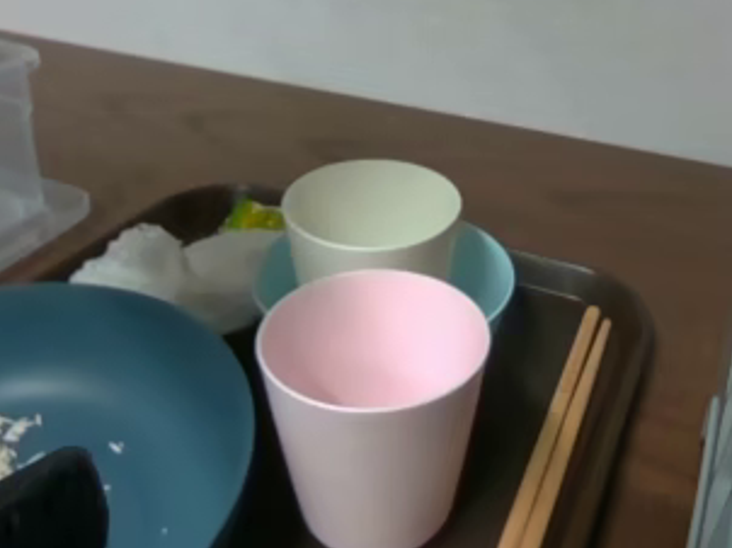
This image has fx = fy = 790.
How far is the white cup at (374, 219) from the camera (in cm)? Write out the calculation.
True size ≈ 7.1 cm
Endpoints: (287, 223), (459, 217)
Size in the image = √((459 - 287)² + (223 - 217)²) = 172 px
Distance from the camera = focal length · true size / size in the image = 790 · 7.1 / 172 = 32.6 cm
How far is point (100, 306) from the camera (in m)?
0.32
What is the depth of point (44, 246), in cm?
45.3
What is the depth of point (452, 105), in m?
0.67
